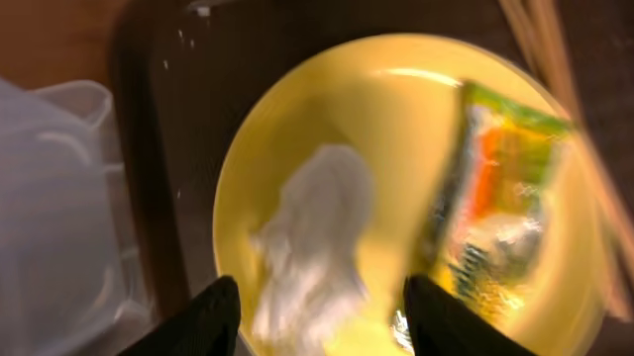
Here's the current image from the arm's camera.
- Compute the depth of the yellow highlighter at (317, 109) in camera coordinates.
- Not in frame.
- Depth reading at the crumpled white paper scrap at (316, 237)?
- 147 mm.
